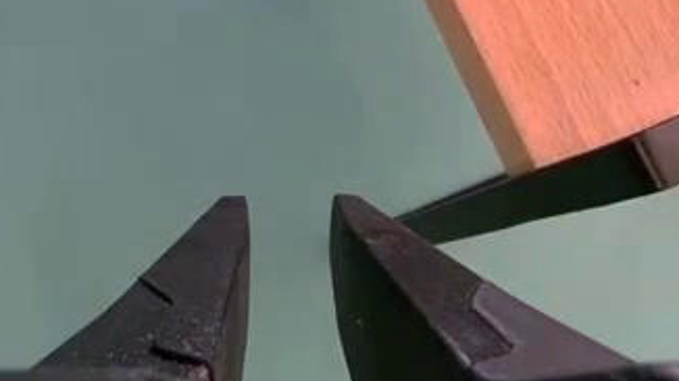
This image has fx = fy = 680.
Estimate, in the real 3D scene, the distance from pixel 625,265 to pixel 405,5.
Answer: approx. 0.16 meters
Along the optical axis, what's the offset from pixel 577,96 to pixel 78,234?
Answer: approx. 0.10 meters
Pixel 82,234 or pixel 463,165, which one's closer?
Answer: pixel 82,234
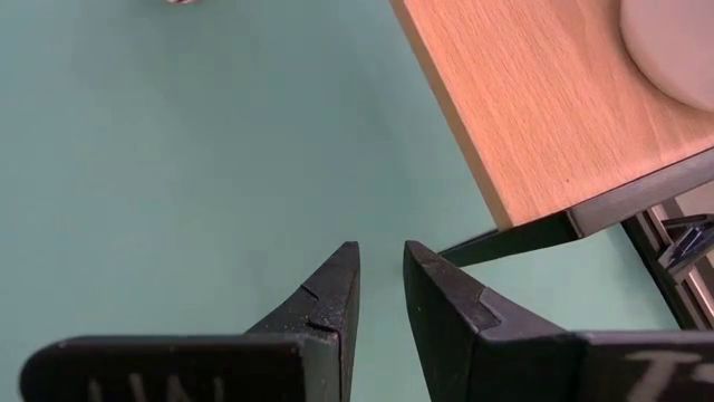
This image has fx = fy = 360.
Estimate, in the real 3D scene, the distance from pixel 77,314 to pixel 698,328.
Answer: approx. 0.50 meters
Along the optical axis, what's the offset from pixel 630,64 to pixel 307,204?
Answer: approx. 0.11 meters
Pixel 77,314 or pixel 698,328, which one's closer?
Answer: pixel 77,314
